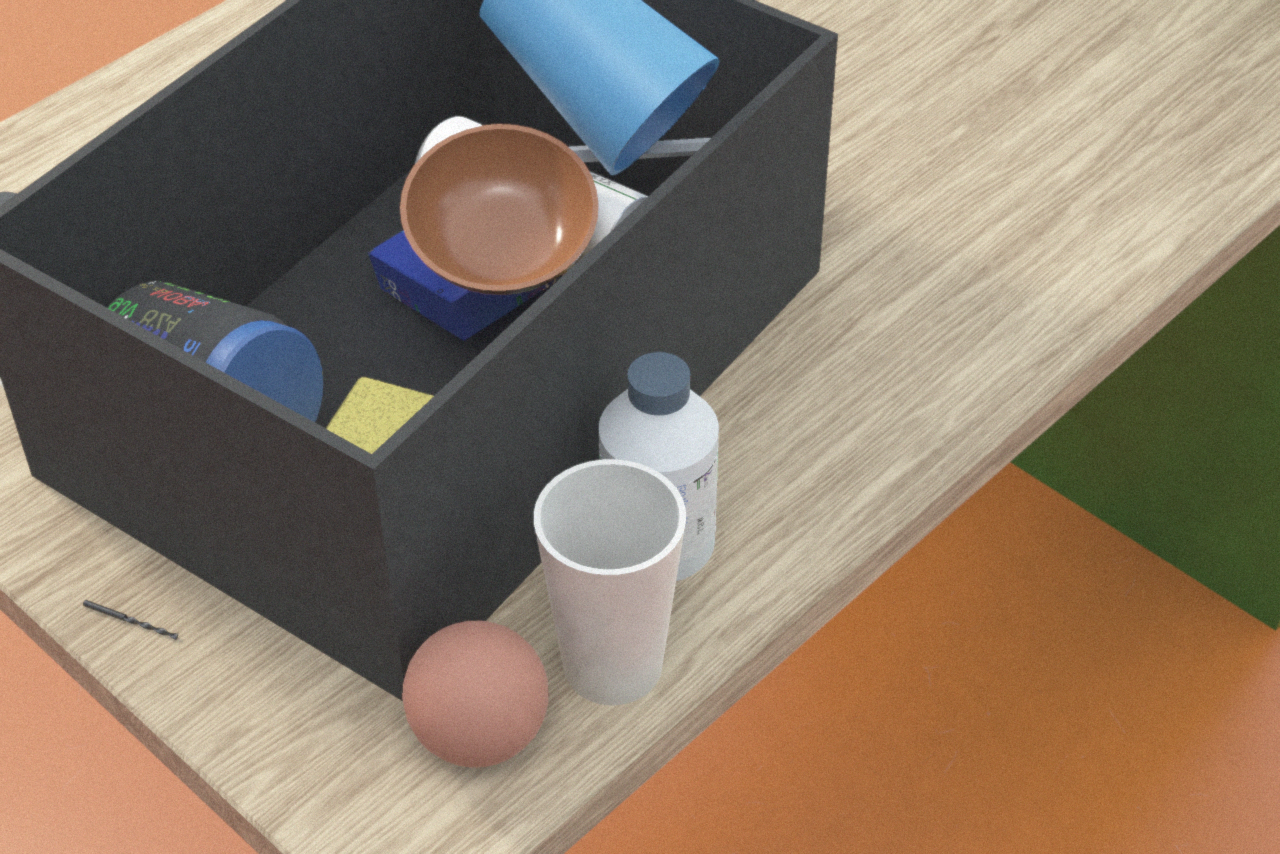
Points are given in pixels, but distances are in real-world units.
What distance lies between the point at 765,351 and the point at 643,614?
0.268 meters

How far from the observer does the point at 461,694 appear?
957 mm

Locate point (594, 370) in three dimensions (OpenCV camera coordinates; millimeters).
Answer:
(-23, -28, 1045)

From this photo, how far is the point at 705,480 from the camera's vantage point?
1039mm

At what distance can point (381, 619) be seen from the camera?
98.9 cm

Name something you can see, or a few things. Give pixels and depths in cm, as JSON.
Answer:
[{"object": "bowl", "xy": [499, 208], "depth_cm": 110.8}]

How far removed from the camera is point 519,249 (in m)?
1.097

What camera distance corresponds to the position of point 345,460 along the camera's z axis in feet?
3.002

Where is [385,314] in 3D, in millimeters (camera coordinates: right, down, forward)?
(-146, -65, 1213)

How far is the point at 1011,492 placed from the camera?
77.37 inches

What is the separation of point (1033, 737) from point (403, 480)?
0.980 metres

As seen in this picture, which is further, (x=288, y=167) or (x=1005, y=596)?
(x=1005, y=596)

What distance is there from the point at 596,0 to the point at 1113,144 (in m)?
0.408

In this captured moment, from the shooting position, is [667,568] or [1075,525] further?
[1075,525]

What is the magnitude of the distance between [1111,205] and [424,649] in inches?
21.45

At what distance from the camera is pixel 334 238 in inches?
49.53

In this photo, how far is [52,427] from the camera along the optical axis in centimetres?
107.7

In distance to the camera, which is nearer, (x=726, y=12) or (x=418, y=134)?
(x=726, y=12)
